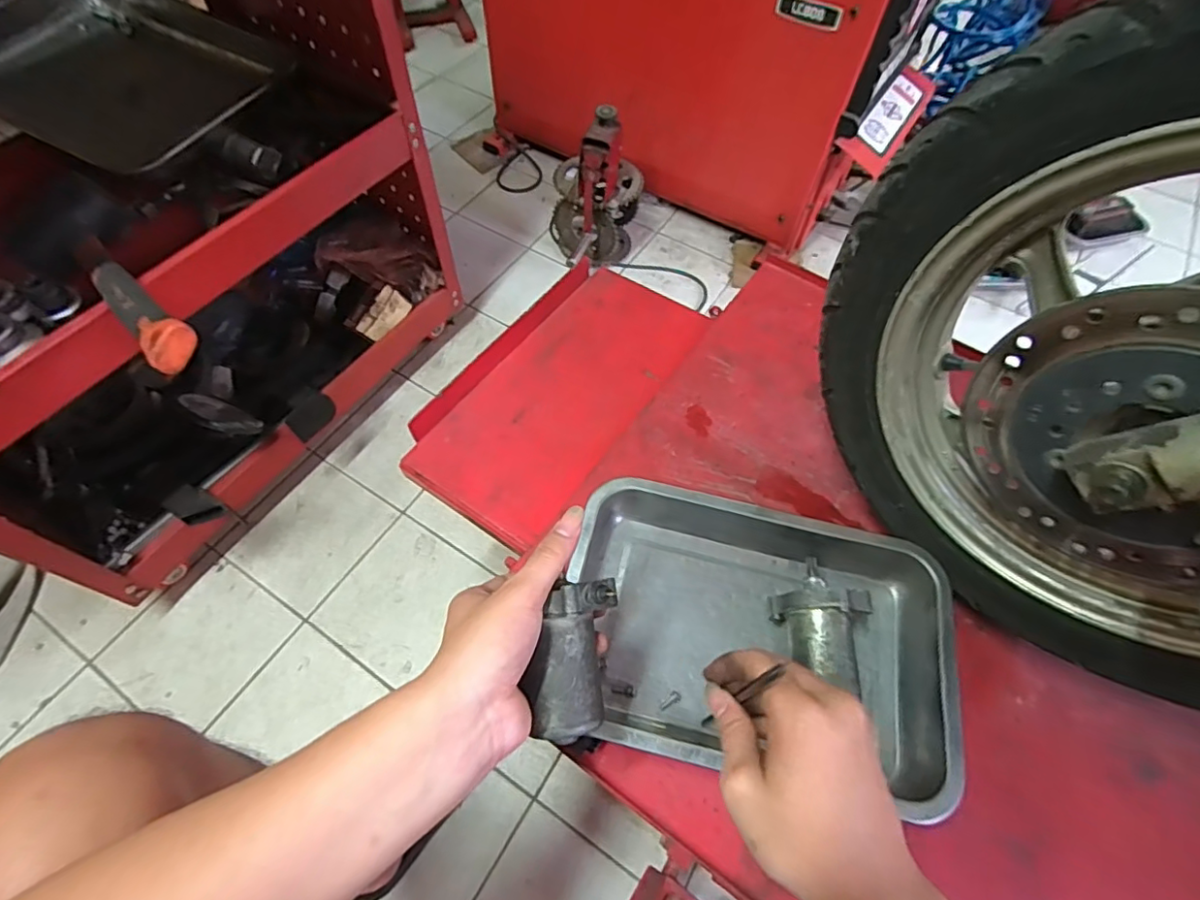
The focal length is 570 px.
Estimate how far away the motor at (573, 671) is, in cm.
34.4
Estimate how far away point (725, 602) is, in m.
0.447
